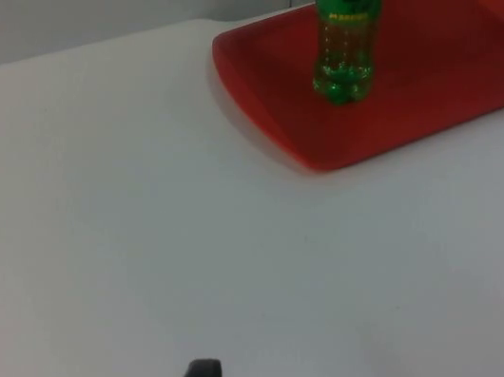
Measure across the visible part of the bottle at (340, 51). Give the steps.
Real size ≈ 5.2 cm
Edges: (318, 51), (371, 52)
Size in pixels = √((371 − 318)² + (52 − 51)²) = 53 px
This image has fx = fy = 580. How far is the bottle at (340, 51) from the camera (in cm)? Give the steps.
Distance = focal length × real size ÷ size in pixels = 580 × 5.2 ÷ 53 = 56.9 cm
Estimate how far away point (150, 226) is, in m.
0.528
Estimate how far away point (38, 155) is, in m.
0.600
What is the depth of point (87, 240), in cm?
52.2
